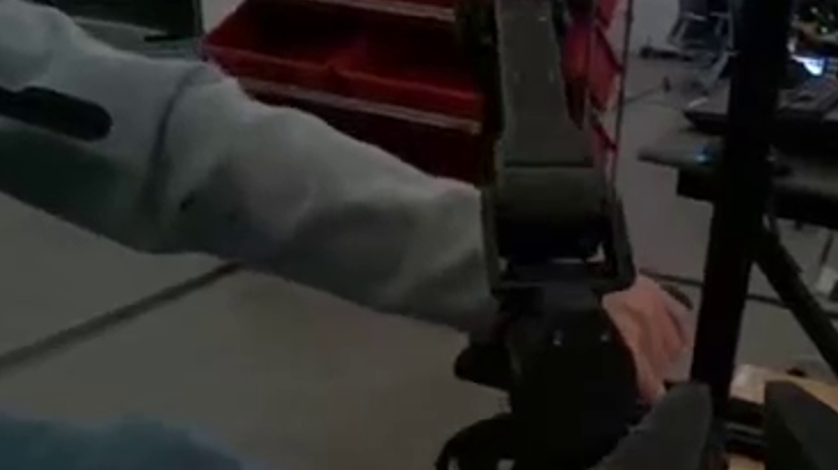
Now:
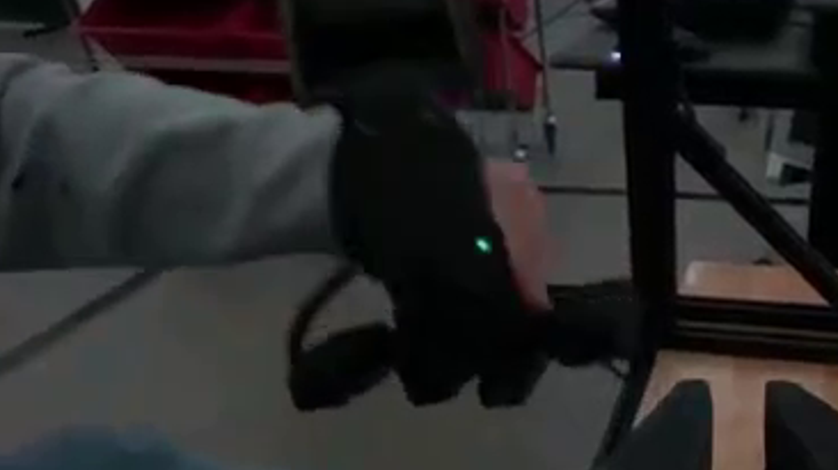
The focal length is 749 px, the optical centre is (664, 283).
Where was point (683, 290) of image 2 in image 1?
[734, 391]
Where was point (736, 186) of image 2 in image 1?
[805, 302]
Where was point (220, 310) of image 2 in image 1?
[269, 325]
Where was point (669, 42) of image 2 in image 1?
[766, 162]
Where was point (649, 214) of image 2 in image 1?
[718, 315]
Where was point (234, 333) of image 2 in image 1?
[278, 349]
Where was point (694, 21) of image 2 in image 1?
[778, 137]
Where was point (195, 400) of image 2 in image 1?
[229, 407]
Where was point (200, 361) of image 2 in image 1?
[240, 370]
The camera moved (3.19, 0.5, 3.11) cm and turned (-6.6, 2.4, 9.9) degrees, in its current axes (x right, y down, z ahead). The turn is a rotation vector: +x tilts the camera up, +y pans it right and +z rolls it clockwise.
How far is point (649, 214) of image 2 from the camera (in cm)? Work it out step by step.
In image 1: (718, 315)
Lens distortion: small
Without the rotation = (718, 315) rotated by (6.6, -2.4, -9.9) degrees = (684, 222)
Disparity in x = 684 - 649 = 35 px
Pixels from centre = 684 - 664 = 20 px
Depth = (focal length * move right - pixels from centre * move ahead) / disparity = (749 * 3.19 - 20 * 3.11) / 35 = (2389.31 - 62.2) / 35 = 2327.11 / 35 = 66.5 cm
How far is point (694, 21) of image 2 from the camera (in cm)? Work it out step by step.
In image 1: (778, 137)
Lens distortion: small
Without the rotation = (778, 137) rotated by (6.6, -2.4, -9.9) degrees = (714, 31)
Disparity in x = 714 - 694 = 20 px
Pixels from centre = 714 - 664 = 50 px
Depth = (focal length * move right - pixels from centre * move ahead) / disparity = (749 * 3.19 - 50 * 3.11) / 20 = (2389.31 - 155.5) / 20 = 2233.81 / 20 = 111.7 cm
